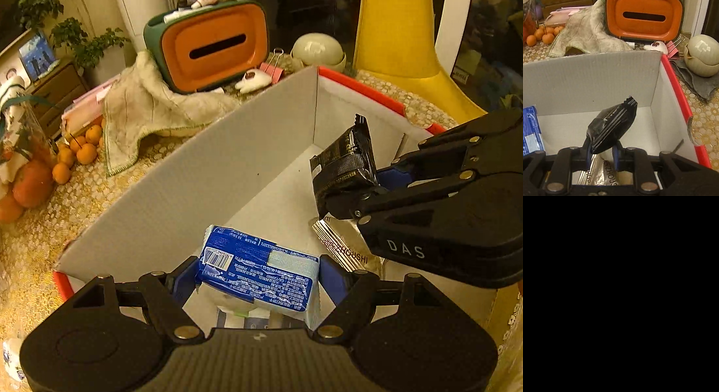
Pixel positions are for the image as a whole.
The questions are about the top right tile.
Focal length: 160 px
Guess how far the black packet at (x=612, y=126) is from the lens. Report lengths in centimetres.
11.5 cm

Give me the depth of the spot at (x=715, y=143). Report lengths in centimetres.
22.3 cm

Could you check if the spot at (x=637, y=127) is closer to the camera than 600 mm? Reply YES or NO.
YES

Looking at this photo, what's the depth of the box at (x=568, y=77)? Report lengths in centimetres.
19.7 cm

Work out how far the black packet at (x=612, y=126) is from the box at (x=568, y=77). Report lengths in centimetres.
11.3 cm

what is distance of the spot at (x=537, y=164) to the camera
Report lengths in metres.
0.068 m

